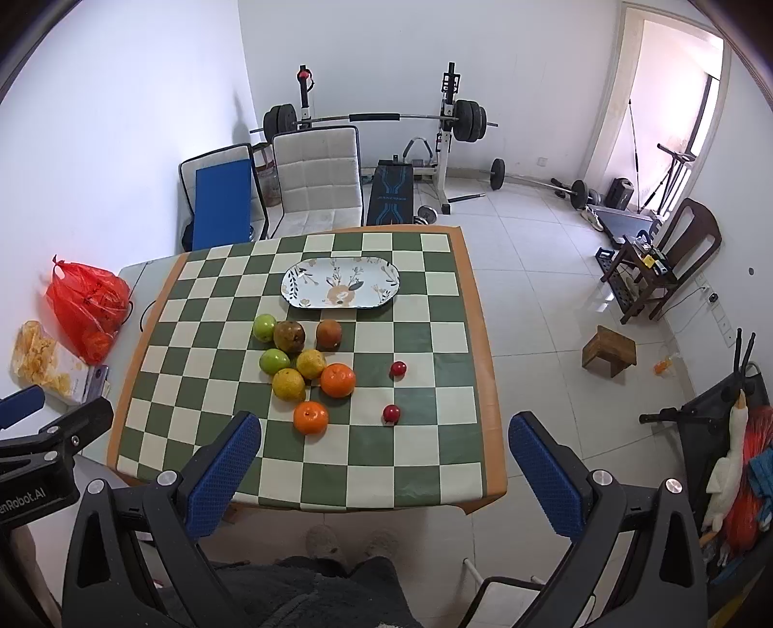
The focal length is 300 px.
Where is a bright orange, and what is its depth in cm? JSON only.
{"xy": [336, 380], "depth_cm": 51.7}
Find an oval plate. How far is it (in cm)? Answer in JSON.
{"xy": [318, 282], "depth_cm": 68.6}
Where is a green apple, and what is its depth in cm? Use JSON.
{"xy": [275, 361], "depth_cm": 53.8}
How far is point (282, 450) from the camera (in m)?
0.483
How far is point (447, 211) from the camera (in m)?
2.007
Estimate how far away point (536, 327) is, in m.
1.477
